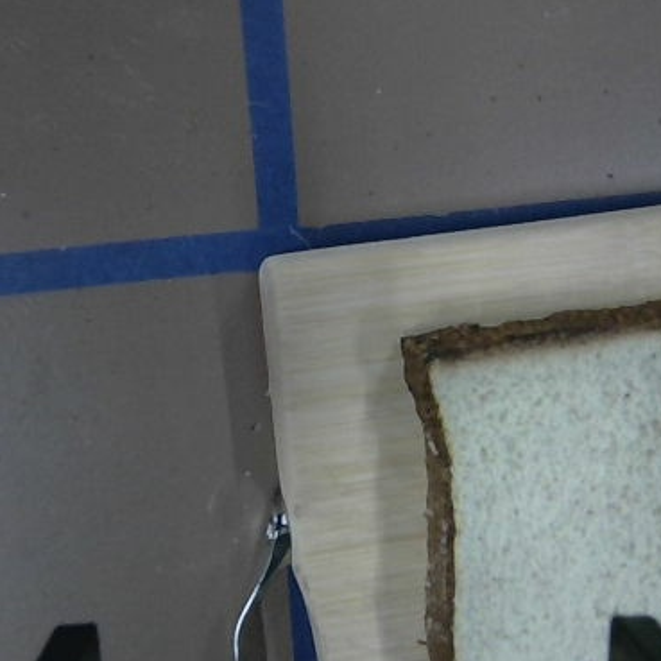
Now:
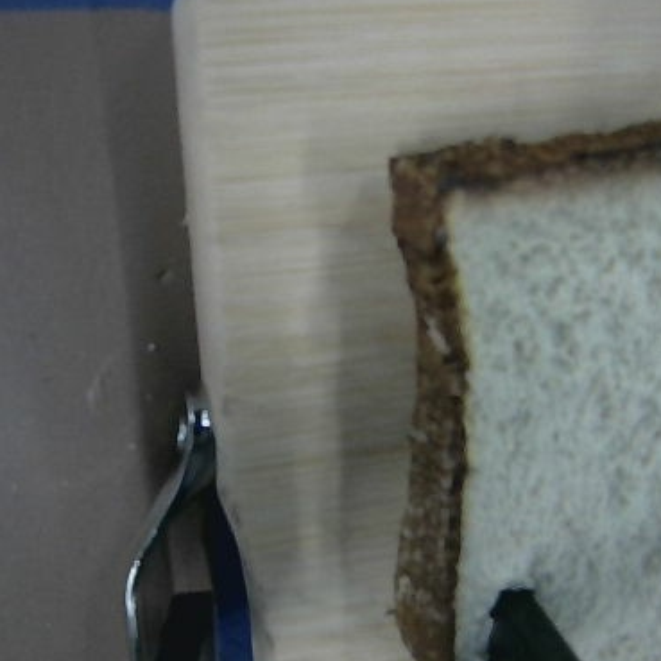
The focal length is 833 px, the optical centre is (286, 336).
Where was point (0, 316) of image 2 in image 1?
[155, 456]
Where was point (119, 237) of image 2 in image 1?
[227, 405]
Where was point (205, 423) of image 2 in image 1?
[284, 522]
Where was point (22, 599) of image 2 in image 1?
[162, 648]
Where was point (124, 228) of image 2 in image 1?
[230, 399]
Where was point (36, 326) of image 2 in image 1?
[176, 462]
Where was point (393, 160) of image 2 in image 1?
[395, 353]
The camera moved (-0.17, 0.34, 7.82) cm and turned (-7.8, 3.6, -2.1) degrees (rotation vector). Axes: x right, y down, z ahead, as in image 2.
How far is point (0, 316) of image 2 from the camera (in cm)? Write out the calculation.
Match in image 1: (155, 456)
Lens distortion: small
With the camera's turn undone = (155, 456) rotated by (7.8, -3.6, 2.1) degrees = (100, 337)
Disparity in x = 100 - 0 = 100 px
Pixels from centre = 100 - 286 = -186 px
Depth = (focal length * move right - pixels from centre * move ahead) / disparity = (833 * (-0.17) - (-186) * 7.82) / 100 = (-141.61 - (-1454.52)) / 100 = 1312.91 / 100 = 13.1 cm
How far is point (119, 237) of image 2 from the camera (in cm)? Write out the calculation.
Match in image 1: (227, 405)
Lens distortion: small
With the camera's turn undone = (227, 405) rotated by (7.8, -3.6, 2.1) degrees = (174, 288)
Disparity in x = 174 - 119 = 55 px
Pixels from centre = 174 - 286 = -112 px
Depth = (focal length * move right - pixels from centre * move ahead) / disparity = (833 * (-0.17) - (-112) * 7.82) / 55 = (-141.61 - (-875.84)) / 55 = 734.23 / 55 = 13.3 cm
